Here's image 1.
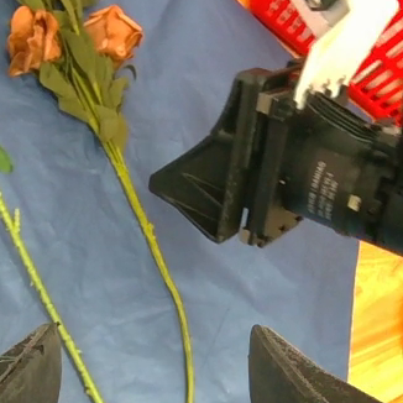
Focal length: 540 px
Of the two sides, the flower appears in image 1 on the left.
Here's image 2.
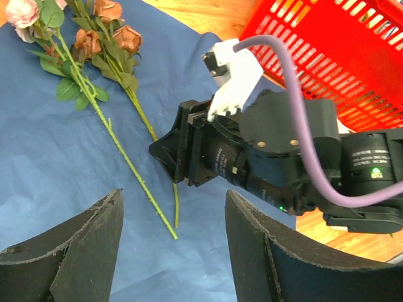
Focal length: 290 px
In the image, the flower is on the left.
